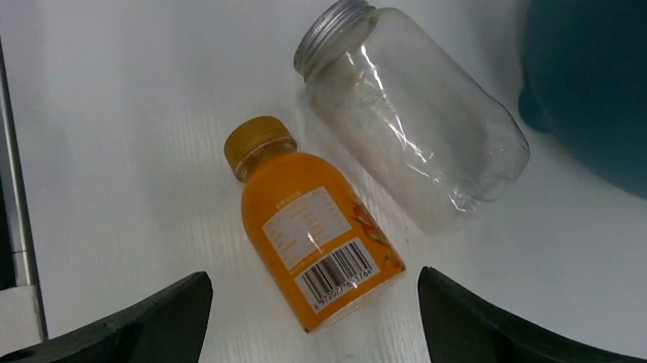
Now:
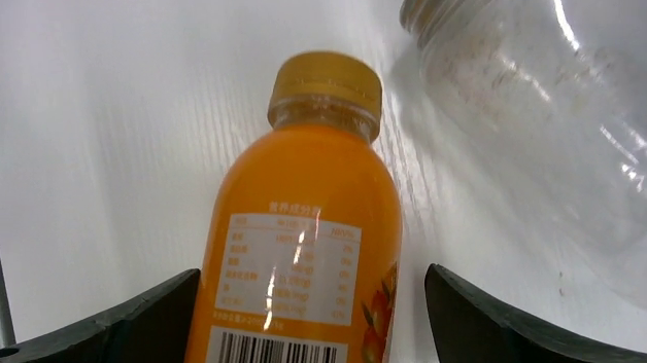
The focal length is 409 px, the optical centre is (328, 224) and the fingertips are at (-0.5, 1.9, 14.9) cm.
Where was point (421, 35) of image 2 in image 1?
[304, 76]
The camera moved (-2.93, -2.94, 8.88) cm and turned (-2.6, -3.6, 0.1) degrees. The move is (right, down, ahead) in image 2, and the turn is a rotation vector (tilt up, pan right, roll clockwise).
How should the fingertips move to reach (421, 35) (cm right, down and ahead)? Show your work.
Match in image 1: (304, 76)
Lens distortion: small
With the camera's turn undone = (304, 76) rotated by (2.6, 3.6, -0.1) degrees = (329, 55)
Parallax in x = 329 - 421 = -92 px
Pixels from centre = 329 - 328 = 1 px
Depth = (focal length × move right - pixels from centre × move ahead) / parallax = (409 × (-2.93) - 1 × 8.88) / (-92) = (-1198.37 - 8.88) / (-92) = -1207.25 / (-92) = 13.1 cm
Right of the camera = (x - centre x) × depth / focal length = (421 - 328) × 13.1 / 409 = 3.0 cm
Down from the camera = (y - centre y) × depth / focal length = (35 - 224) × 13.1 / 409 = -6.1 cm
From the fingertips = (right, down, depth) - fingertips = (3.0, -6.1, 13.1) - (-0.5, 1.9, 14.9) = (3.5, -8.0, -1.8) cm
Would the fingertips close on that exact spot? no
